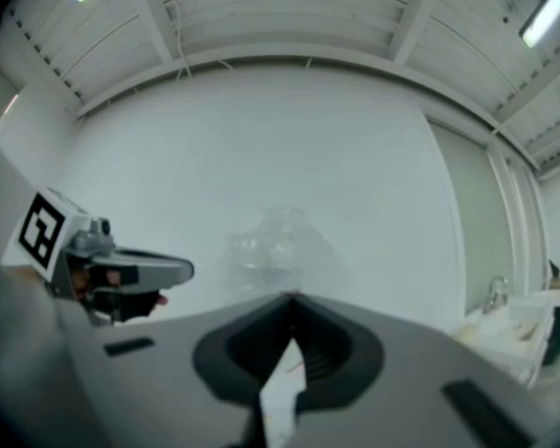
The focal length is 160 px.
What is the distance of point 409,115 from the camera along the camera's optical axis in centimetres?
80.1

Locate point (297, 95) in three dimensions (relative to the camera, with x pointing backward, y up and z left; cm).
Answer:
(-84.4, 83.6, -10.4)

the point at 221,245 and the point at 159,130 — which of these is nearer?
the point at 221,245

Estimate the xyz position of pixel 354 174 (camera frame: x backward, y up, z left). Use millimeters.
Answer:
(-705, 246, -366)

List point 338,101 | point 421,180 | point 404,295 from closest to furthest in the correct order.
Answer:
1. point 404,295
2. point 421,180
3. point 338,101

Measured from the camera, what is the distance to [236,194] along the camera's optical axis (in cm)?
70.9

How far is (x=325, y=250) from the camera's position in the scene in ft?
2.091

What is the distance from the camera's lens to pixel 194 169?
752 mm

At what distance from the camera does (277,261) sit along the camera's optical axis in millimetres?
400

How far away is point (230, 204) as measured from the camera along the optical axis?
0.700 metres

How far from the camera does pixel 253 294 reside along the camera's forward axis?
0.375m

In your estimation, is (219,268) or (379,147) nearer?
(219,268)

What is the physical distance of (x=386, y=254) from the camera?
0.617m

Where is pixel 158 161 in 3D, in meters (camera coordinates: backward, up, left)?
(-0.781, 0.362, 0.730)

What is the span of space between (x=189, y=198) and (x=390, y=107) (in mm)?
1441

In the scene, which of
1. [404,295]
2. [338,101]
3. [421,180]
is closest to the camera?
[404,295]

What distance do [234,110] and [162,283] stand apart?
1047 mm

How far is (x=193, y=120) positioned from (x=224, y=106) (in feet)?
0.732

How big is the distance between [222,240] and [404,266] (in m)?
0.843

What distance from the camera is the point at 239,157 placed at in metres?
0.750

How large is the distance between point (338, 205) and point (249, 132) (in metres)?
0.614

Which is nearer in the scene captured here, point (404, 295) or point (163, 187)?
point (404, 295)

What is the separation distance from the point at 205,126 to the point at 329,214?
2.882 ft
